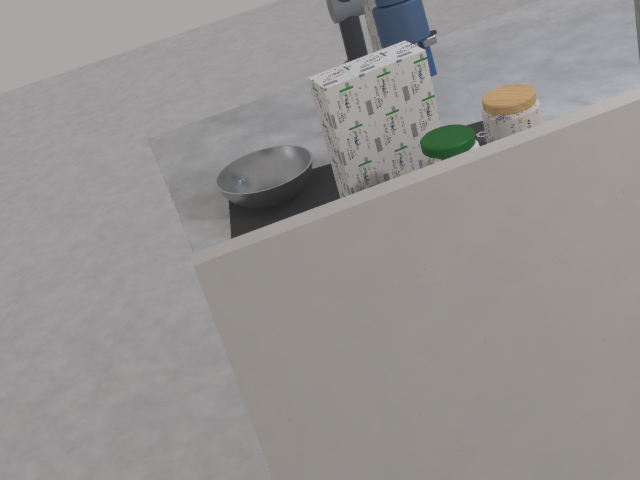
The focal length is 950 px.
camera range to point [638, 32] ... 1.37 metres
nearer the camera, the bowl seen at [265, 176] or the box seen at [375, 115] ... The box
the box seen at [375, 115] to the bowl seen at [265, 176] straight line ... 0.31 metres
farther from viewpoint point [575, 366] vs point [320, 7] ... Point [320, 7]
farther-by point [273, 163] vs point [355, 172] ... 0.23 metres
lens-to-point [67, 345] distance ... 2.94 metres
